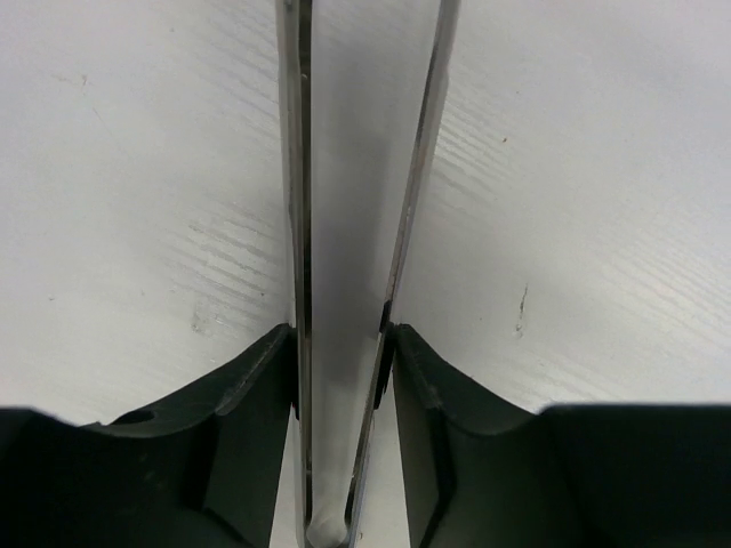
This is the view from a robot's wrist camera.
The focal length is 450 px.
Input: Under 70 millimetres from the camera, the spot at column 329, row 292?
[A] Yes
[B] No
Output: B
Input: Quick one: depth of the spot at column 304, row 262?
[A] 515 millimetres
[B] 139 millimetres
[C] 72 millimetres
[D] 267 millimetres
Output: B
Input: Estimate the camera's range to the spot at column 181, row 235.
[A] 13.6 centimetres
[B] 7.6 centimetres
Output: A
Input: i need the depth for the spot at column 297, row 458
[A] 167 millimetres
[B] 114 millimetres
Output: A
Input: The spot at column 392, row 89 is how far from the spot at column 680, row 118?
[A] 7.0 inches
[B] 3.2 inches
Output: B
